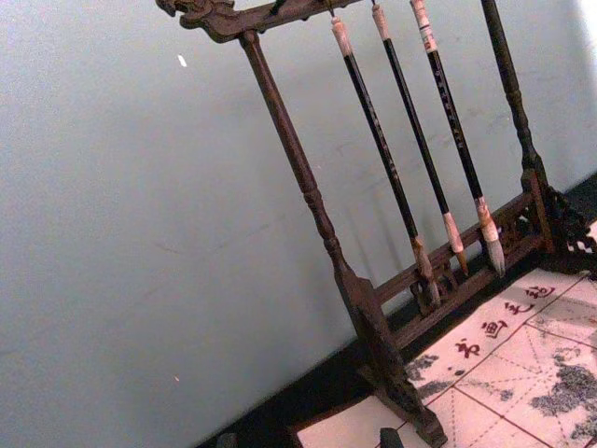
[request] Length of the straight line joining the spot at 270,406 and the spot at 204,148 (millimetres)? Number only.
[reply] 240
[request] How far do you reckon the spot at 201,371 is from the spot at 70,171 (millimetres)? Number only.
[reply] 243
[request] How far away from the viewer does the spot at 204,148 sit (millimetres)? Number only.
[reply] 350
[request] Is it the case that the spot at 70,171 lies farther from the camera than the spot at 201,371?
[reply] Nope
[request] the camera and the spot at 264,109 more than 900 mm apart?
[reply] Nope
